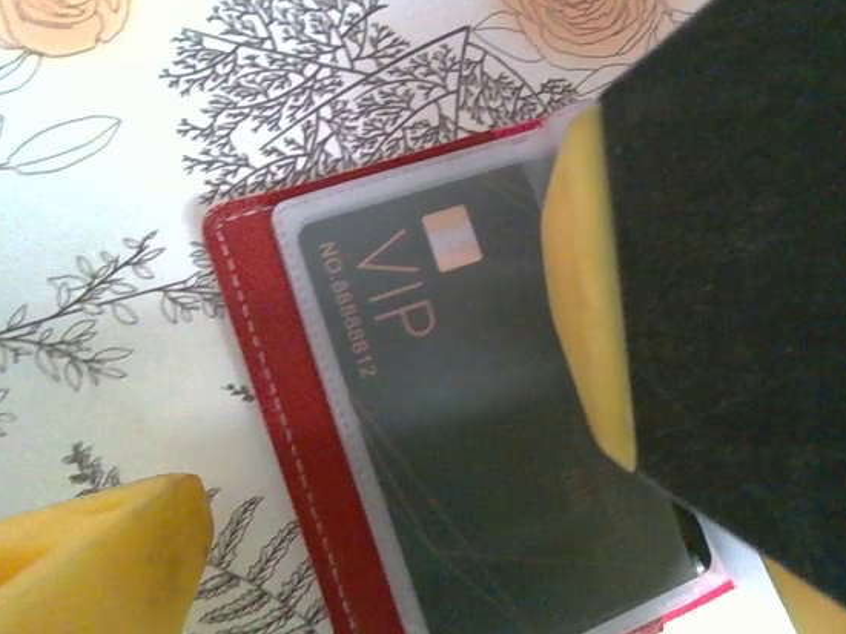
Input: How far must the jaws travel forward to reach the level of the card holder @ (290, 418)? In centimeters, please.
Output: 1.5 cm.
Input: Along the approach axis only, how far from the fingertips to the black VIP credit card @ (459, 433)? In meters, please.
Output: 0.016 m.
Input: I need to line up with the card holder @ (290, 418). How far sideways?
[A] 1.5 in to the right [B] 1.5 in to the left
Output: B
